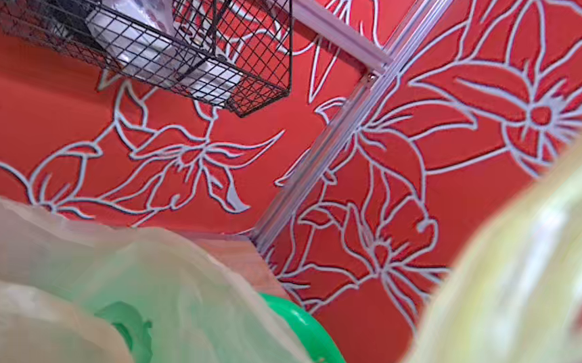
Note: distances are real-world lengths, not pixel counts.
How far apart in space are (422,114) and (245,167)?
29.4 centimetres

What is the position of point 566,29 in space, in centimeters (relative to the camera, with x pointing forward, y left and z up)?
(68.8, -35.8, 19.2)

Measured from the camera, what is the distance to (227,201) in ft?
2.631

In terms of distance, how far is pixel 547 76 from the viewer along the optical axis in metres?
0.693

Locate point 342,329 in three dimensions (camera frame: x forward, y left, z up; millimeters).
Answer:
(814, -81, -239)

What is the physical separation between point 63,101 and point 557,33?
25.90 inches

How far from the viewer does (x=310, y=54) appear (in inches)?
27.81

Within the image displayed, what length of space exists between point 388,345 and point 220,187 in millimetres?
357

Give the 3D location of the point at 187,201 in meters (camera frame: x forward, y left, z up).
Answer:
(0.735, 0.176, -0.030)

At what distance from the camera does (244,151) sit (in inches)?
29.60

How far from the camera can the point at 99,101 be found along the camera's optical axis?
0.527m

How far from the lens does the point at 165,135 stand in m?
0.626

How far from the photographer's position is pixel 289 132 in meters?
0.793

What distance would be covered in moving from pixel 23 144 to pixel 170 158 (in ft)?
0.704

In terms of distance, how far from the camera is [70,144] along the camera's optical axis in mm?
535

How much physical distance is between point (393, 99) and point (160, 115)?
40.9cm

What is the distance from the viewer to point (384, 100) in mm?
824

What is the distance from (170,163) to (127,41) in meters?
0.336
